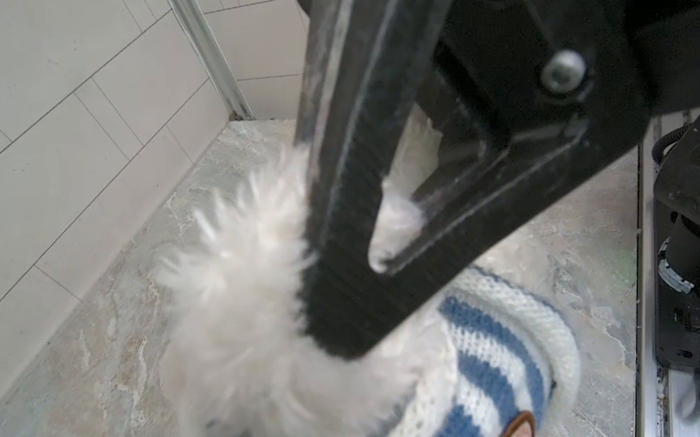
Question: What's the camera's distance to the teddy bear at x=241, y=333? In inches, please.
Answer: 2.5 inches.

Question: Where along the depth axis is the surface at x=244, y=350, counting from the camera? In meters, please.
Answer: 0.062 meters.

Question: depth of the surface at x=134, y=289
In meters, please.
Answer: It's about 0.614 meters away.

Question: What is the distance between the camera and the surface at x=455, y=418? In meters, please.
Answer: Maybe 0.090 meters.

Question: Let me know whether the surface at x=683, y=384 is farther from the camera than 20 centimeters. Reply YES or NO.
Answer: YES.

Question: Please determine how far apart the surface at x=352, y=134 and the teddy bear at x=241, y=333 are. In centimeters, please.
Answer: Around 3.3 centimeters, point to point.

